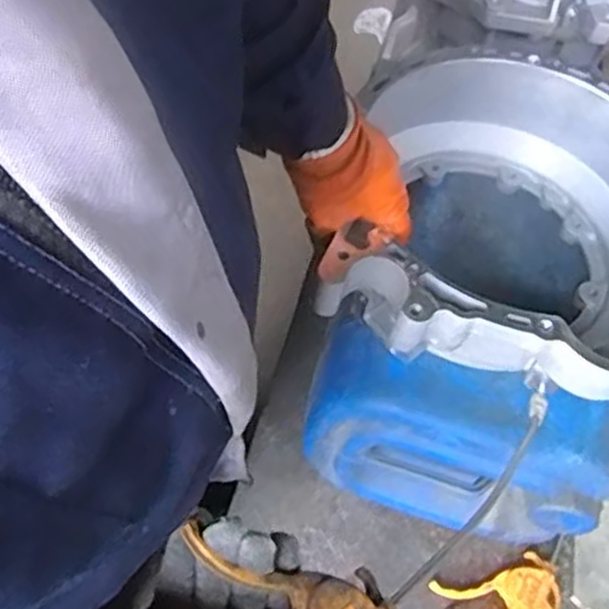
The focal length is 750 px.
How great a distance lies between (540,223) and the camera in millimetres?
792

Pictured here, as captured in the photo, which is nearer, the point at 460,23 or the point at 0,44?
the point at 0,44

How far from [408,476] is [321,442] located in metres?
0.09

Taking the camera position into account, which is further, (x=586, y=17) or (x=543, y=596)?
(x=586, y=17)

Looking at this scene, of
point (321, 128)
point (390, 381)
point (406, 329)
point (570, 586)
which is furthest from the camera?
point (570, 586)

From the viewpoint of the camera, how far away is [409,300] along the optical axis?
0.57 metres

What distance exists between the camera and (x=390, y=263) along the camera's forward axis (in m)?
0.58

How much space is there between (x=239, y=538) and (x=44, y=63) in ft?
0.98

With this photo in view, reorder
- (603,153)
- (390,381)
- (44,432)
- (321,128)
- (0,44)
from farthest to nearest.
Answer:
(603,153), (390,381), (321,128), (44,432), (0,44)

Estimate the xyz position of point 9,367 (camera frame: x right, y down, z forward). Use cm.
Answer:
(-7.0, 1.5, 17.6)

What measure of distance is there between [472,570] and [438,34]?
69.9 centimetres

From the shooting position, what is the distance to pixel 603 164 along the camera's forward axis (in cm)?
76.9

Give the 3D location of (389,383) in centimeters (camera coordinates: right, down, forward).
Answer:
(7.4, 6.9, 67.6)

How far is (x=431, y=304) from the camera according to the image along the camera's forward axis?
561 mm

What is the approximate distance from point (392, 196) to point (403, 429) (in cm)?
22.2

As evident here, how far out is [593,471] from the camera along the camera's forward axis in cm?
67.1

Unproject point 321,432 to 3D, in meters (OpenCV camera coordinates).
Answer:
(0.016, 0.126, 0.758)

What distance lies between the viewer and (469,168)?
2.649 feet

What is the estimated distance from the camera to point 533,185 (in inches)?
31.73

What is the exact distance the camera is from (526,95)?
77.7 centimetres

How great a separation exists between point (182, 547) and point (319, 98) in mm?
279

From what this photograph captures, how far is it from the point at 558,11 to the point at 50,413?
887 millimetres

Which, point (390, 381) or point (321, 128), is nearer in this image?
point (321, 128)
